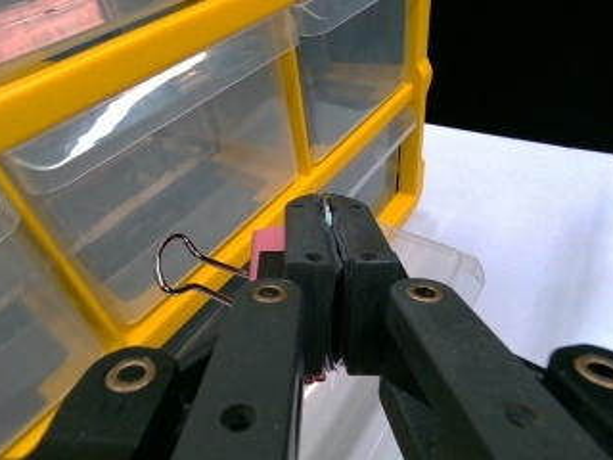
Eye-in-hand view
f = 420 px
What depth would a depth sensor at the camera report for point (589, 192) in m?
0.365
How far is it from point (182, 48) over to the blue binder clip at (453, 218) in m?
Not found.
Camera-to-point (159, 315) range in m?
0.164
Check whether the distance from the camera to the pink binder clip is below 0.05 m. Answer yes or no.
No.
